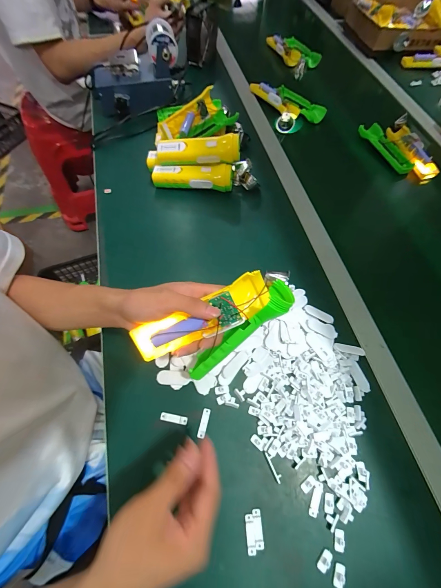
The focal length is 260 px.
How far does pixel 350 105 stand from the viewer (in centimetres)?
99.1

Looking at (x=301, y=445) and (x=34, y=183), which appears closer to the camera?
(x=301, y=445)

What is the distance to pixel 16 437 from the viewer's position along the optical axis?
26.4cm

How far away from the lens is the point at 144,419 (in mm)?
356

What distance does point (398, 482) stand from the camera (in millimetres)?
328

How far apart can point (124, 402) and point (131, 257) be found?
27.1 cm

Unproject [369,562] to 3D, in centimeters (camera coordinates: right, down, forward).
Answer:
(17.1, 30.9, 29.3)

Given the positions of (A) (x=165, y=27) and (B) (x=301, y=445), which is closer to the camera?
(B) (x=301, y=445)

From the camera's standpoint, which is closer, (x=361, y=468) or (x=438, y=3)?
(x=361, y=468)

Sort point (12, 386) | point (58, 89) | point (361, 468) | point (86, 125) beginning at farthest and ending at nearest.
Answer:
point (86, 125), point (58, 89), point (361, 468), point (12, 386)

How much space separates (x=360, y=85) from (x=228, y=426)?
1.19 meters

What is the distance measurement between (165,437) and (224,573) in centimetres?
15.7

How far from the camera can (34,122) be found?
3.293 feet

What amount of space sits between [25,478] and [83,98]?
3.630ft

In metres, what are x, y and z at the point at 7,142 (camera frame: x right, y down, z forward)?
(-1.412, -1.001, 1.690)

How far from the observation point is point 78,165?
1459 millimetres

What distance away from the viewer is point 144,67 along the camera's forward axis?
2.033 ft

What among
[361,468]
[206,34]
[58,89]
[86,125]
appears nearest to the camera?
[361,468]

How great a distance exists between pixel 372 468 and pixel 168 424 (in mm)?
275

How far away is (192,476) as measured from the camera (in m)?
0.24

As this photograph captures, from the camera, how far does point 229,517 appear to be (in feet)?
1.02

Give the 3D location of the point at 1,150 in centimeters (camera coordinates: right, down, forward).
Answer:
(-145.1, -94.8, 169.1)

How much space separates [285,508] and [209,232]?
456 millimetres
